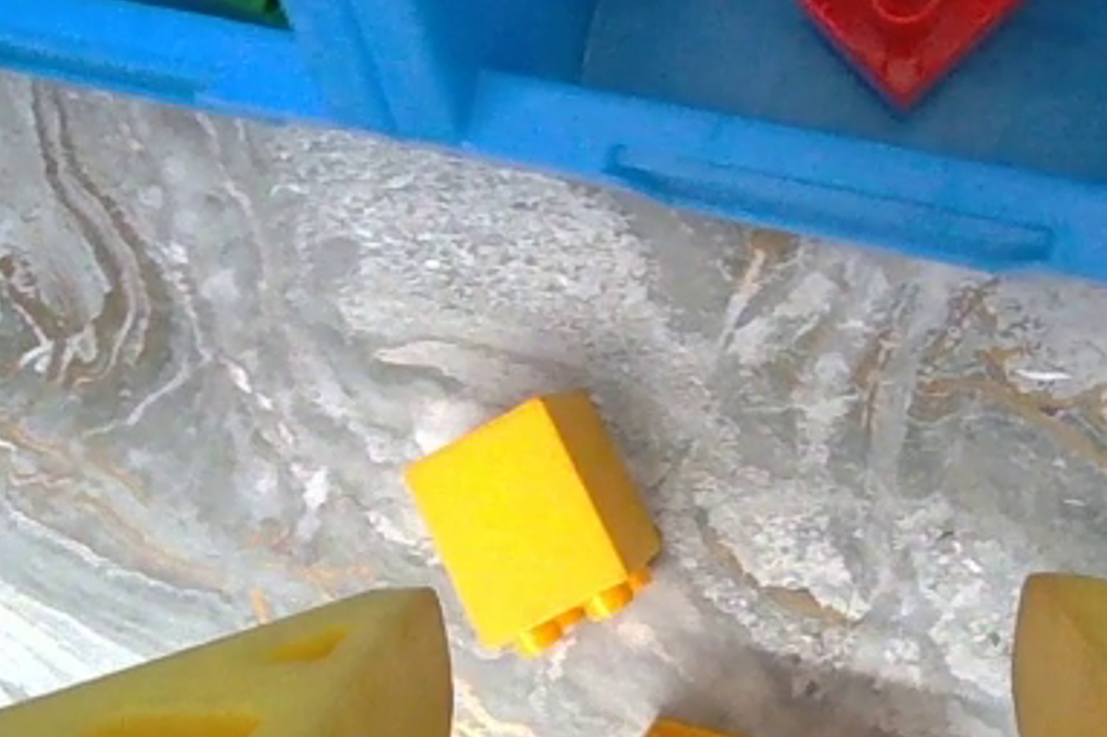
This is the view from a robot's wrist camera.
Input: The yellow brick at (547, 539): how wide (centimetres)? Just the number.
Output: 4
